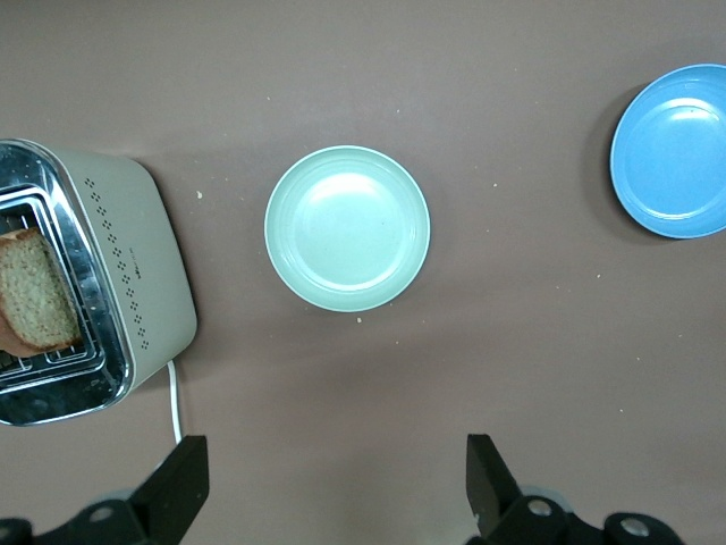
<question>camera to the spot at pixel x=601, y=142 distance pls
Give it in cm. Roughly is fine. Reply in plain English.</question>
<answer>The distance between the lens and the spot at pixel x=601, y=142 is 53 centimetres.</answer>
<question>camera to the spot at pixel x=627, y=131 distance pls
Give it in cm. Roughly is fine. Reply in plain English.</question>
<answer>The distance between the lens and the spot at pixel x=627, y=131 is 52 centimetres.</answer>
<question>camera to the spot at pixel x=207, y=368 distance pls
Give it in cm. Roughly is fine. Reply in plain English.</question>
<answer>The distance between the lens and the spot at pixel x=207, y=368 is 58 centimetres.</answer>
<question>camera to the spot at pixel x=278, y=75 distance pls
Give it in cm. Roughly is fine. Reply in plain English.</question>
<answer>The distance between the lens and the spot at pixel x=278, y=75 is 52 centimetres.</answer>
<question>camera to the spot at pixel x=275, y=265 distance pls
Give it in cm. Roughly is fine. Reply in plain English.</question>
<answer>The distance between the lens and the spot at pixel x=275, y=265 is 53 centimetres.</answer>
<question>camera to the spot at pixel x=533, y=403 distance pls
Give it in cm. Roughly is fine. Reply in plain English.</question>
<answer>The distance between the lens and the spot at pixel x=533, y=403 is 59 centimetres.</answer>
